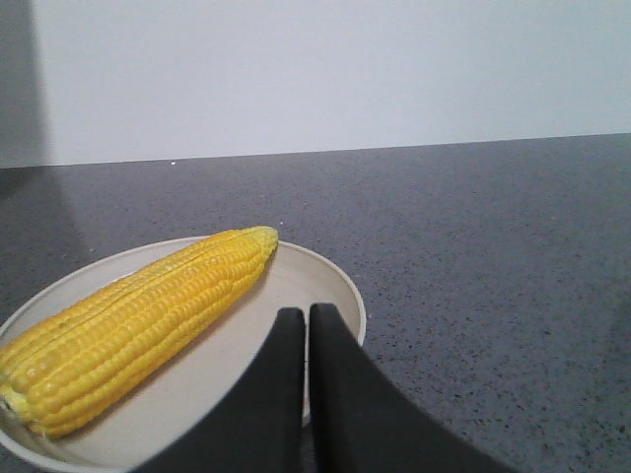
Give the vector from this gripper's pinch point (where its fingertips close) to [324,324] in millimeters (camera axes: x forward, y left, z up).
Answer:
(-18, -3, 6)

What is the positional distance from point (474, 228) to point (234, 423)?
374 mm

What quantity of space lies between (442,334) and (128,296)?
6.87 inches

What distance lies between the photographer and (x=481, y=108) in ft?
2.131

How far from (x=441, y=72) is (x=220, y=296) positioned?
18.54 inches

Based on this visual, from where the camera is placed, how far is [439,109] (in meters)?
0.647

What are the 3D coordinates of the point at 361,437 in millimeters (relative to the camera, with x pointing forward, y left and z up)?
(66, -7, -30)

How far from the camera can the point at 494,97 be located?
64.4 cm

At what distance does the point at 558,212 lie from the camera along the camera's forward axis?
43.7cm

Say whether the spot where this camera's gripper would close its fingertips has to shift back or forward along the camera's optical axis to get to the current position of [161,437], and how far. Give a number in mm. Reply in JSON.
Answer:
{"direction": "forward", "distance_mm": 93}

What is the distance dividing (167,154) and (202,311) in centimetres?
42.3

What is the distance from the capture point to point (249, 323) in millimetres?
288

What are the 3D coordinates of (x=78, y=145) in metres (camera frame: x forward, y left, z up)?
(0.641, 0.299, 0.087)

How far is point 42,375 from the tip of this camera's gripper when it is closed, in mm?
145

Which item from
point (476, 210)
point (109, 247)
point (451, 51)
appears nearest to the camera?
point (109, 247)

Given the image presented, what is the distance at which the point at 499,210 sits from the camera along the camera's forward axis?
17.47 inches

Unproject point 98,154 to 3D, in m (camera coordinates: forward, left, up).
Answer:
(0.645, 0.275, 0.076)

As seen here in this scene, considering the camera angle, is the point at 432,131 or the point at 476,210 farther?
the point at 432,131

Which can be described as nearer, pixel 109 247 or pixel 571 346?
pixel 571 346

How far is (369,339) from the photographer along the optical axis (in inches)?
11.03

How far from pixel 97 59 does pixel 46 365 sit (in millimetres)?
488

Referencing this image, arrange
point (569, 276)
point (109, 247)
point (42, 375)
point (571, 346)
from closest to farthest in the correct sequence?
point (42, 375) → point (571, 346) → point (569, 276) → point (109, 247)

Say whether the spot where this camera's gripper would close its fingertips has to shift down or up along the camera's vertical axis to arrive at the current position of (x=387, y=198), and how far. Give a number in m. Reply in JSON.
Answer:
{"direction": "up", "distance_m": 0.043}

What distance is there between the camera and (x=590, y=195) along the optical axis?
47.0 cm

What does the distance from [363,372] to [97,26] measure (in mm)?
617

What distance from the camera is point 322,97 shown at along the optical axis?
632 mm

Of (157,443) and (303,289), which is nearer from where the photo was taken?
(157,443)
